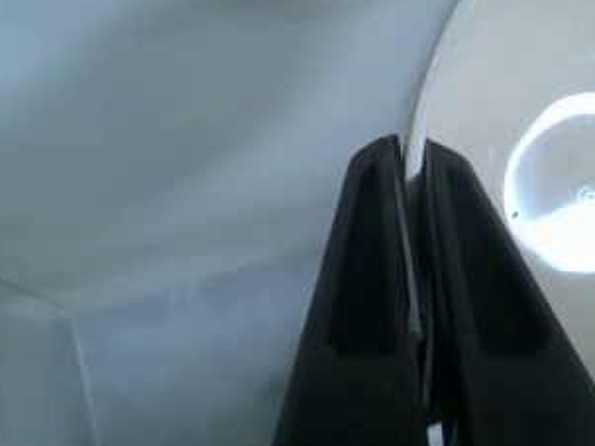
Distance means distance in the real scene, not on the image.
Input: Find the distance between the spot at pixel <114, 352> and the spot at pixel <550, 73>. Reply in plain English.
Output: My estimate is 0.748 m.
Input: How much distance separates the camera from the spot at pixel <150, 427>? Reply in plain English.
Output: I'd say 0.801 m.
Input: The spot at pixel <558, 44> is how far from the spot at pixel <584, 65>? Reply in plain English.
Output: Around 0.012 m.
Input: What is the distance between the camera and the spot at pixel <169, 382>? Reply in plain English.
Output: I'd say 0.814 m.
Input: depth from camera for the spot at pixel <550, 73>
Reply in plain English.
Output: 0.155 m from the camera.
